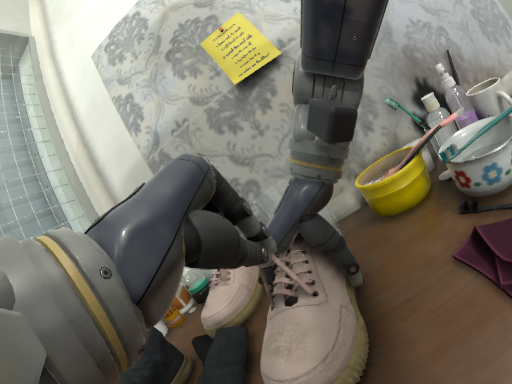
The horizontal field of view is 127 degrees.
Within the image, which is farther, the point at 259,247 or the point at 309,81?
the point at 309,81

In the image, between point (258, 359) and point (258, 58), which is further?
point (258, 58)

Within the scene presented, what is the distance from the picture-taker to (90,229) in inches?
2.92

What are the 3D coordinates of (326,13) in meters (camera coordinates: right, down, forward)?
(0.045, -0.114, 0.112)

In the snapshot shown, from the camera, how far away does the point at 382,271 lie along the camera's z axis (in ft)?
0.811

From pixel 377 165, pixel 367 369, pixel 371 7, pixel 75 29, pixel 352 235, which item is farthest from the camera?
pixel 75 29

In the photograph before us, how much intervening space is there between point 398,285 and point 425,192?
0.615 ft

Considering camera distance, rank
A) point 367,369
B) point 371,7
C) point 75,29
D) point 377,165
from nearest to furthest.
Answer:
point 371,7
point 367,369
point 377,165
point 75,29

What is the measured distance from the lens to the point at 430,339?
123 millimetres

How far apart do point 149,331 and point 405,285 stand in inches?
12.91

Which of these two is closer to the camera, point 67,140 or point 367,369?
point 367,369

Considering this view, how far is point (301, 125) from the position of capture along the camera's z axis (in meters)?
0.208

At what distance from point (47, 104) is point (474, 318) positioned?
1.008 m

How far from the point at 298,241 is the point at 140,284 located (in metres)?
0.201

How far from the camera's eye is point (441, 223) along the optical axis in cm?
23.4

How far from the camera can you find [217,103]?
48.5cm

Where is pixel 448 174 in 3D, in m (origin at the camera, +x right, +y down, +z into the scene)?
(0.325, -0.030, 0.296)

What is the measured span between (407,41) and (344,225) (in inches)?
17.22

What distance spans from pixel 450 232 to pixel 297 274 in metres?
0.198

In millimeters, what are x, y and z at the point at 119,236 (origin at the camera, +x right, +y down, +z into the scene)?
(-46, 15, 68)

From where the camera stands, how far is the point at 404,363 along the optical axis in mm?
121

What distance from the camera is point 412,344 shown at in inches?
5.19

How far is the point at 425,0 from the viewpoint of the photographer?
31.1 cm
